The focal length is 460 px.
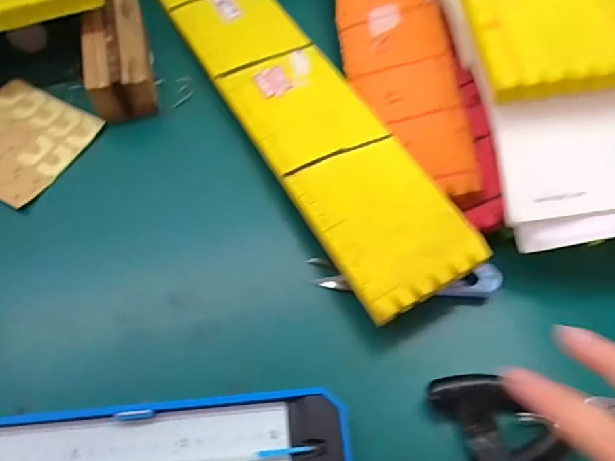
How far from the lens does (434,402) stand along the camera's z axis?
22.0 centimetres

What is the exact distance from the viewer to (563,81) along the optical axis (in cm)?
23.9

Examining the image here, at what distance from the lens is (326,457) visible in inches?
8.26

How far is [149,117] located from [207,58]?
56mm

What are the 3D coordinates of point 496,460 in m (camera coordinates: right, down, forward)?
(0.085, 0.104, 0.205)

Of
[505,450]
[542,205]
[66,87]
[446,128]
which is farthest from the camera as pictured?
[66,87]

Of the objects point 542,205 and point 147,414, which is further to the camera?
point 542,205

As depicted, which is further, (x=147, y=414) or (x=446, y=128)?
(x=446, y=128)

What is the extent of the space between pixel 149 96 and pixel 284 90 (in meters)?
0.089

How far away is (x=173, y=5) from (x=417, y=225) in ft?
0.817

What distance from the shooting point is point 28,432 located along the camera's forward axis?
0.214 metres

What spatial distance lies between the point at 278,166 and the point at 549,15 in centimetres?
16.7

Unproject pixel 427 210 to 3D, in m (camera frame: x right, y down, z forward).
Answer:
(0.064, -0.010, 0.249)

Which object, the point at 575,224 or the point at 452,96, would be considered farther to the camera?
the point at 452,96

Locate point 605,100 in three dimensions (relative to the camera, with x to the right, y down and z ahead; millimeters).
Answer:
(153, -66, 245)

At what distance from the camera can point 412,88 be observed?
0.301 metres

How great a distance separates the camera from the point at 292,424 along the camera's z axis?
0.221 metres

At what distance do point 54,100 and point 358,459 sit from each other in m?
0.305

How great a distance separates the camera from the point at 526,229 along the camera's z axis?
254mm

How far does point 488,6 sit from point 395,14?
7.5 centimetres

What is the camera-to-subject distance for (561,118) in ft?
0.816

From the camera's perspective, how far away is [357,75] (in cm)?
31.0

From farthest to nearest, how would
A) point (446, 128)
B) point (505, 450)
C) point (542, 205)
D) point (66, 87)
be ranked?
point (66, 87) → point (446, 128) → point (542, 205) → point (505, 450)
